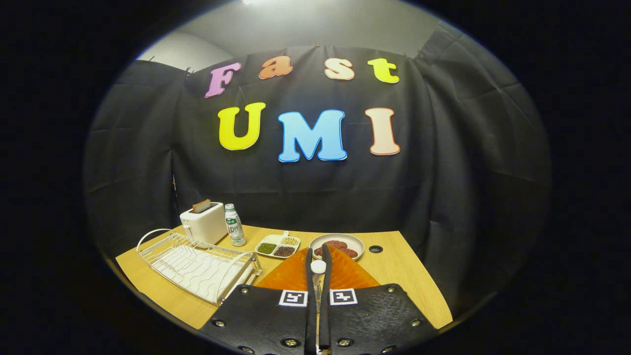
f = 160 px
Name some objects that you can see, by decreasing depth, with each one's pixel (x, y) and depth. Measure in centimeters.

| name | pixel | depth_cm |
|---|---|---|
| colorful letter cutout | [227, 138] | 79.0 |
| colorful letter cutout | [327, 129] | 77.6 |
| colorful letter cutout | [384, 144] | 76.8 |
| colorful letter cutout | [337, 68] | 71.7 |
| white divided plate | [275, 239] | 61.5 |
| white divided plate | [353, 243] | 58.3 |
| bread slice | [199, 207] | 53.2 |
| white bottle | [234, 227] | 53.0 |
| white toaster | [208, 226] | 49.9 |

